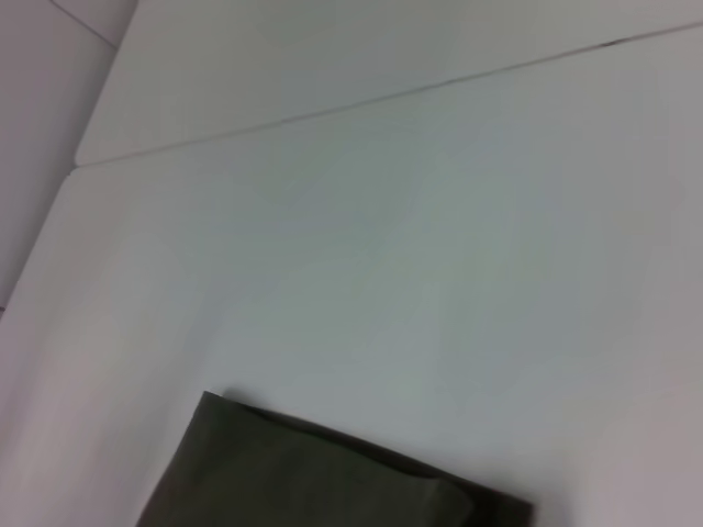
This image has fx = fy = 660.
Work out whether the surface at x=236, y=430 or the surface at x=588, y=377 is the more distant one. the surface at x=236, y=430
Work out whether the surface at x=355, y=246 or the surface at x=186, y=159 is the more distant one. the surface at x=186, y=159
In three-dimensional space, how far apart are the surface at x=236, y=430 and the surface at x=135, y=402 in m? 0.141 metres
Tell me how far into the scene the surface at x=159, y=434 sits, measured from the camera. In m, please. 0.517 metres
